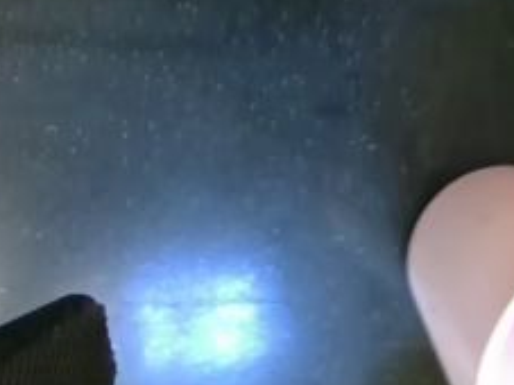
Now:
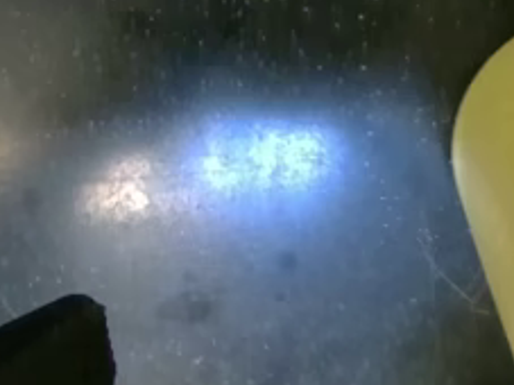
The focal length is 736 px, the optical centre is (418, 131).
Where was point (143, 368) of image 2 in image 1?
out of view
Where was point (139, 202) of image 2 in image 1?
out of view
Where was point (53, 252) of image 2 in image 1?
out of view
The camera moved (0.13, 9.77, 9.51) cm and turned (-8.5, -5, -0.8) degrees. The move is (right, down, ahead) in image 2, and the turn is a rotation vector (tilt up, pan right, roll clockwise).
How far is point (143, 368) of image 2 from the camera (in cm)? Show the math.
Same point in image 1: out of view, so can't triangulate
Depth ≈ 16.2 cm
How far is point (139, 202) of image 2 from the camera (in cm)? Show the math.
Same point in image 1: out of view, so can't triangulate
Depth ≈ 15.1 cm
